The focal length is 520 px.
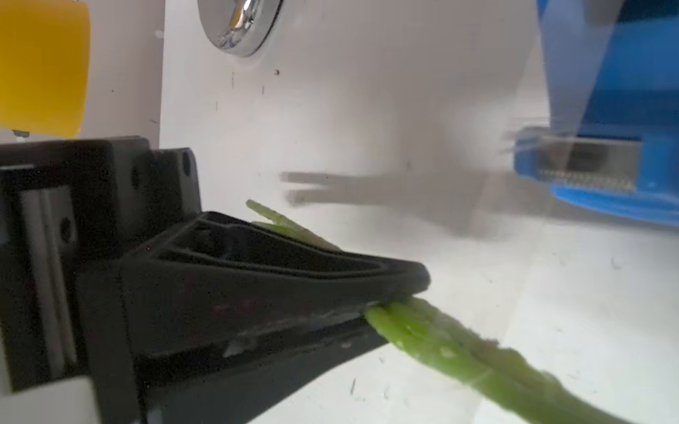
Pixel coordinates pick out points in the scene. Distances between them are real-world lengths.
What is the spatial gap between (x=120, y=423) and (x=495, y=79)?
0.147 m

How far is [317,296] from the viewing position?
0.142 m

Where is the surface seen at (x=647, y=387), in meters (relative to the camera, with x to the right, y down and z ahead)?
(0.083, 0.044, 0.127)

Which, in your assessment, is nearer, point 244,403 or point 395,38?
point 244,403

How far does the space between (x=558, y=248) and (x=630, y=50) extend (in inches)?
2.63

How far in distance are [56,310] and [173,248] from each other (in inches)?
1.08

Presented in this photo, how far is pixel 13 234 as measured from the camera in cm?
12.7

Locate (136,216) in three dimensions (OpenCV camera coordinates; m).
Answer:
(-0.056, 0.001, 0.160)

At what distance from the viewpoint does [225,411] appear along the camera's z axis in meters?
0.139

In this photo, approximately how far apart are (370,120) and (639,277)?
14.7 cm

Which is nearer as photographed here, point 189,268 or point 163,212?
point 189,268

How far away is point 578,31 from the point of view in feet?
0.356

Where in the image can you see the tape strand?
[518,274]

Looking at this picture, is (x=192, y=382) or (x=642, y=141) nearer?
(x=642, y=141)

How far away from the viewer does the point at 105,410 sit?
0.436ft

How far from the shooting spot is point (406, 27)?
22.4 centimetres

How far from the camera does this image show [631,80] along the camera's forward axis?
10.1cm

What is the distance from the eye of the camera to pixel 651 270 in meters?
0.126
